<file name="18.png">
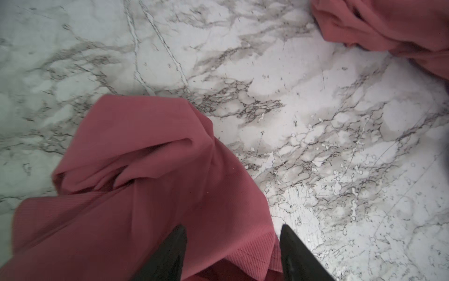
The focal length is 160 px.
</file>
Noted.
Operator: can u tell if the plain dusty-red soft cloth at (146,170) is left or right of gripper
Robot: Left, no doubt.
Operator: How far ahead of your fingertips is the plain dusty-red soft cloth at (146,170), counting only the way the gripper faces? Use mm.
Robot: Something like 69 millimetres.
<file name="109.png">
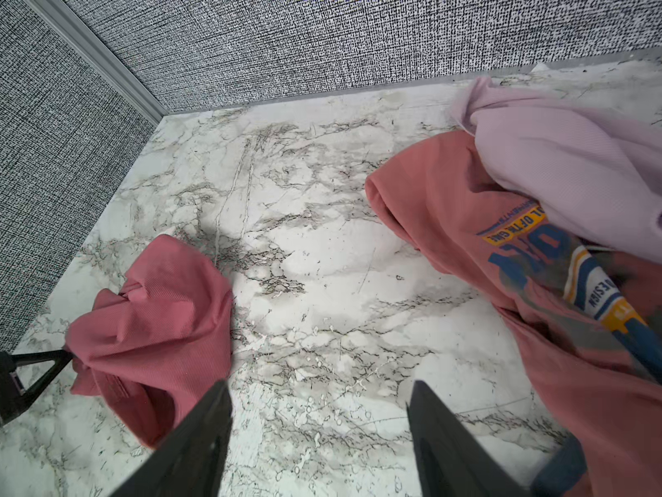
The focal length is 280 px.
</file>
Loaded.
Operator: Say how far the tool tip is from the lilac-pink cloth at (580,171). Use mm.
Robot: Around 190 millimetres to the lilac-pink cloth at (580,171).
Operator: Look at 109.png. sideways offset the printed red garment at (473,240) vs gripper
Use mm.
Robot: For the printed red garment at (473,240): 118 millimetres to the right.
